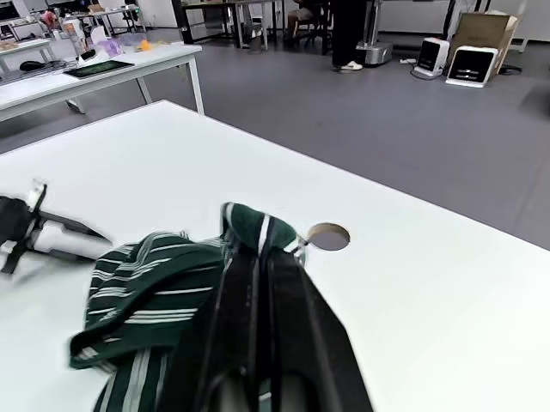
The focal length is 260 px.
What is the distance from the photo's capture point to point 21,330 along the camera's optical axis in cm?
25.8

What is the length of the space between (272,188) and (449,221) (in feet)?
0.776

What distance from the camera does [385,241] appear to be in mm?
306

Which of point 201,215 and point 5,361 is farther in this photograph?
point 201,215

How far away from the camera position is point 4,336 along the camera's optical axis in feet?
0.837

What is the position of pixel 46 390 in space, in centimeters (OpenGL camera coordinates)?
(-19.0, -14.1, -21.4)

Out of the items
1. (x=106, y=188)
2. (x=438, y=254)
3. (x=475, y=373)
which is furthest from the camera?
(x=106, y=188)

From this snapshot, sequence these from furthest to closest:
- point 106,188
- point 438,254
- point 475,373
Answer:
1. point 106,188
2. point 438,254
3. point 475,373

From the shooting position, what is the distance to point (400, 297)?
253 mm

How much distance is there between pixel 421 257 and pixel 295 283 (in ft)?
0.866

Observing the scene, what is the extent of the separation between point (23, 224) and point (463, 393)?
16.47 inches

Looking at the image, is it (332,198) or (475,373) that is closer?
(475,373)

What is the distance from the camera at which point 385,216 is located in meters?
0.334

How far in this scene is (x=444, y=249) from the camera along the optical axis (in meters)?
0.287

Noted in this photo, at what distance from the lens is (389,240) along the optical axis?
306mm

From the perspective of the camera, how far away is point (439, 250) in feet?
0.942

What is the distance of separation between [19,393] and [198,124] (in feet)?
1.778

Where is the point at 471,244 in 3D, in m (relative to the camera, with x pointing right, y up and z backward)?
(0.218, -0.022, -0.287)

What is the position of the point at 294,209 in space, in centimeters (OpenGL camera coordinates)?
(3.0, 2.0, -36.3)

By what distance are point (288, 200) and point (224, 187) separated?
108 millimetres

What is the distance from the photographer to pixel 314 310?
64 millimetres

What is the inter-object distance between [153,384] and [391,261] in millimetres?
252
